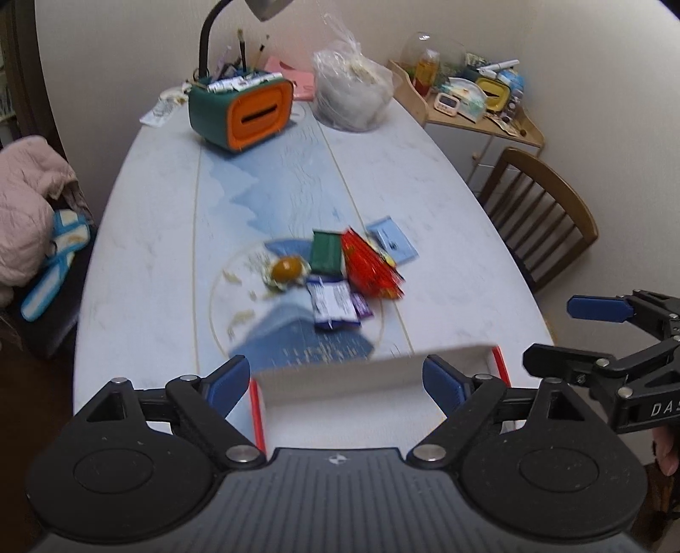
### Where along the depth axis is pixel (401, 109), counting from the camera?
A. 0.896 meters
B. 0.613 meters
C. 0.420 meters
A

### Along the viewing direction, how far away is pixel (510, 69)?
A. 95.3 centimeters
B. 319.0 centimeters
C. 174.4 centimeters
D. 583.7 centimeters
A

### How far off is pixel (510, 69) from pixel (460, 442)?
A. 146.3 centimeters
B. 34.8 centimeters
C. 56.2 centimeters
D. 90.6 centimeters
A

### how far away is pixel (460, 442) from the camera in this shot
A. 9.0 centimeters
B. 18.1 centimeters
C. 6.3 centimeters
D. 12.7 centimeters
C

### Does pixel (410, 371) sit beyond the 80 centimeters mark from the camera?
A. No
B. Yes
A

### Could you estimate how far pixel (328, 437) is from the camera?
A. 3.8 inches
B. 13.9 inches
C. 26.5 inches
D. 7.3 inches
B

